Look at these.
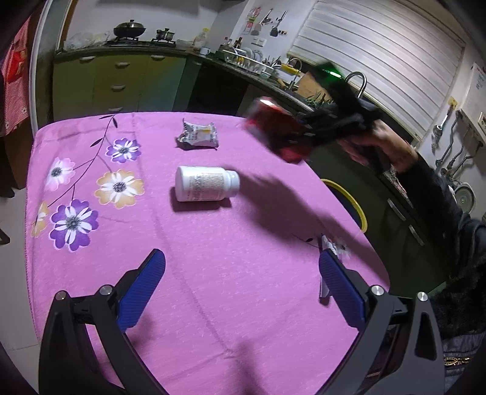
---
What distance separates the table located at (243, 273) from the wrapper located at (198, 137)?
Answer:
Best guess: 0.253 m.
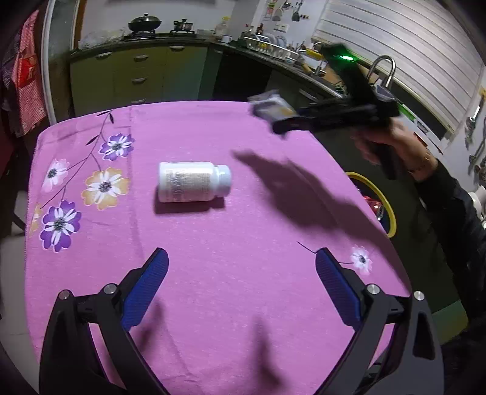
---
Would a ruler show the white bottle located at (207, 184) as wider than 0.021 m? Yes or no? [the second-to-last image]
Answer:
Yes
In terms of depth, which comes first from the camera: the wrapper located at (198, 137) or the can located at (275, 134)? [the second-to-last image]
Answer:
Going with the can.
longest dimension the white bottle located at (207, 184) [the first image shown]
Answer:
0.090 m end to end.
